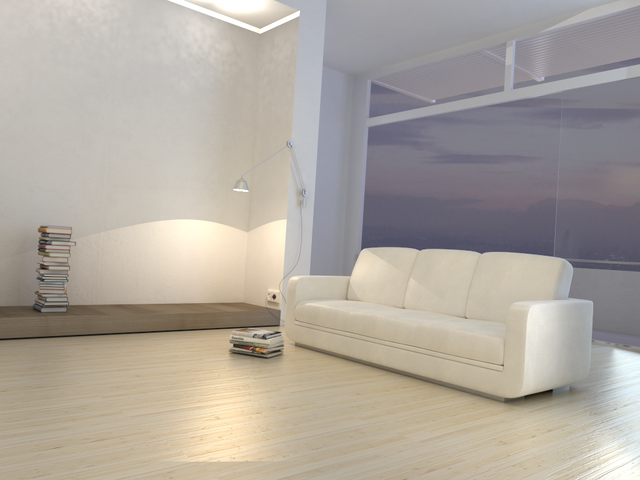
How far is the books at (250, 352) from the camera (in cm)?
410.7
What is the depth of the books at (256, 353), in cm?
410.5
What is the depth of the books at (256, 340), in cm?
410.7
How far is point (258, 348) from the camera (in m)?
4.082
